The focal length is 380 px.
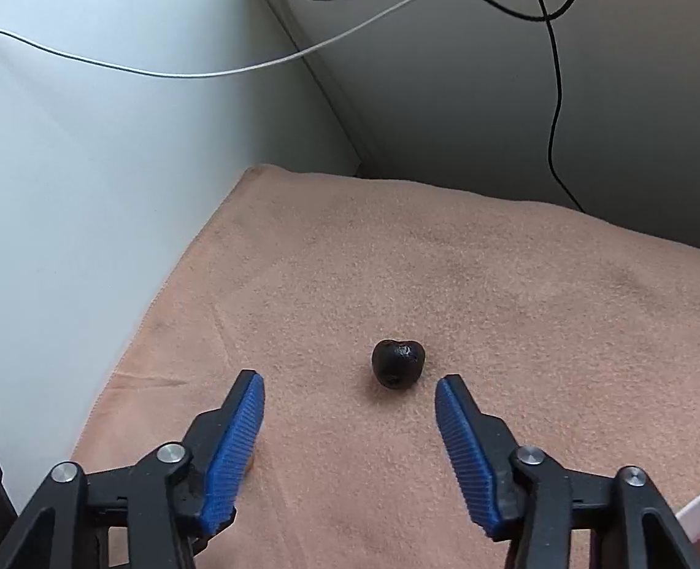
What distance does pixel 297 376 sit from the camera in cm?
22.3

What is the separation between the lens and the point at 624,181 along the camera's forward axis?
27.4 cm

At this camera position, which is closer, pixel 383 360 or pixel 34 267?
pixel 383 360

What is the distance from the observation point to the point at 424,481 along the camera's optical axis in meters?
0.163

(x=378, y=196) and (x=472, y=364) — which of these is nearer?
(x=472, y=364)

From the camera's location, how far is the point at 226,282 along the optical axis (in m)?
0.293

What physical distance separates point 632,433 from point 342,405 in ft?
0.507

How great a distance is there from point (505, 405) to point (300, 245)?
0.182 metres

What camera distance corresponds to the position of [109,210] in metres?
0.258

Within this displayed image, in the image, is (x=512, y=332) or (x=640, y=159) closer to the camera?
(x=512, y=332)

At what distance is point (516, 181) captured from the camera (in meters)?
0.364

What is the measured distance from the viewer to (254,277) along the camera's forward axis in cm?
28.2

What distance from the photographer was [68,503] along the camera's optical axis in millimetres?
51

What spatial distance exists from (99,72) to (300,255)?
0.224 meters

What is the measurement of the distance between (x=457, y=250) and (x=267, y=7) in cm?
32.6

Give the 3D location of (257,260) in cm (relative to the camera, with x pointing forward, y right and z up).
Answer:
(29.1, -7.3, 1.9)

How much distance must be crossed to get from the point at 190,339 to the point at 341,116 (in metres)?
0.320

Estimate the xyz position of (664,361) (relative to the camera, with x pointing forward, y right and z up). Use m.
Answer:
(0.137, 0.156, -0.038)

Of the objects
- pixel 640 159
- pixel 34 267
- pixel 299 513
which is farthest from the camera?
pixel 640 159

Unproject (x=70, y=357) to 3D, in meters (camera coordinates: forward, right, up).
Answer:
(0.251, -0.236, -0.062)

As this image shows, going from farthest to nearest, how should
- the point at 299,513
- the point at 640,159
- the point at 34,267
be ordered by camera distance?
the point at 640,159 → the point at 34,267 → the point at 299,513

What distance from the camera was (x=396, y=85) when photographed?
34.4 centimetres

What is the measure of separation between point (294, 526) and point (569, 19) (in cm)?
37.4
